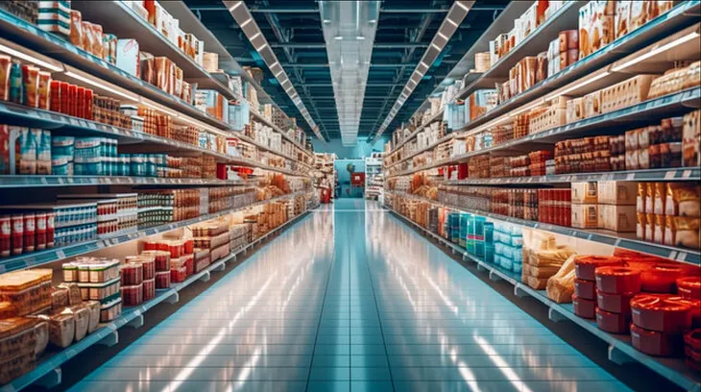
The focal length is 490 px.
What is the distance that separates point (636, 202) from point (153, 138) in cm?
347

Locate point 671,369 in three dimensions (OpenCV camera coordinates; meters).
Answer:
(1.45, 0.78, 2.20)

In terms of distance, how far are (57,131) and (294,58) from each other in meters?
9.35

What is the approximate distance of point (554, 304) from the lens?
3467mm

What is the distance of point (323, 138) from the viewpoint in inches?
1271

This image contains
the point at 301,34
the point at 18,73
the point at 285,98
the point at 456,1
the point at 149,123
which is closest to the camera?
the point at 18,73

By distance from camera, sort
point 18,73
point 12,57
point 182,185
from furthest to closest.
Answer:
point 182,185
point 12,57
point 18,73

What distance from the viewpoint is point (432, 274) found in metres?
5.80

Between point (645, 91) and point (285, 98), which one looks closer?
point (645, 91)

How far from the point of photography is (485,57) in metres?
5.89

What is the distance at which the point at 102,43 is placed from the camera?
10.5 feet

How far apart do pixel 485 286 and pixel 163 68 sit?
12.3ft

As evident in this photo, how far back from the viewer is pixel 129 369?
285cm

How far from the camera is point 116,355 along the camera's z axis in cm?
309

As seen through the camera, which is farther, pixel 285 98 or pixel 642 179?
pixel 285 98

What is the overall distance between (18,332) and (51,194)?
5.29ft

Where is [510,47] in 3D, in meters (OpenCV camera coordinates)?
(1.61, -1.49, 4.91)

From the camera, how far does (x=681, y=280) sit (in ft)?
8.63

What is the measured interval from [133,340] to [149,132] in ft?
5.25

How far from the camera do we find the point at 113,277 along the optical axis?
3.16 meters

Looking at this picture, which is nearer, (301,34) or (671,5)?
(671,5)

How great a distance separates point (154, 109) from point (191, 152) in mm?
896

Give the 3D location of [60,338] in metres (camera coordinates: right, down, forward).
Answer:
(-1.51, 0.74, 2.54)
